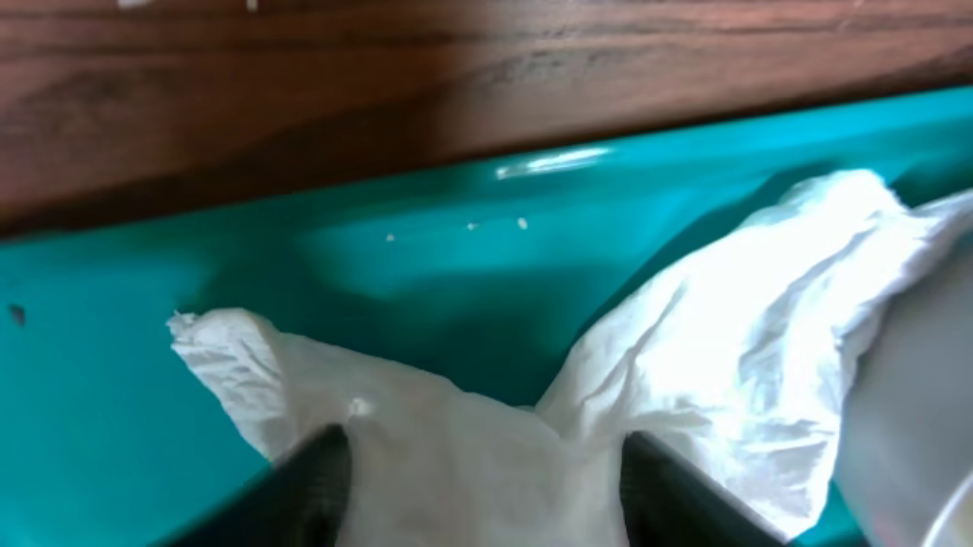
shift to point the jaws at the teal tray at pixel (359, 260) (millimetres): left 27 / up 28
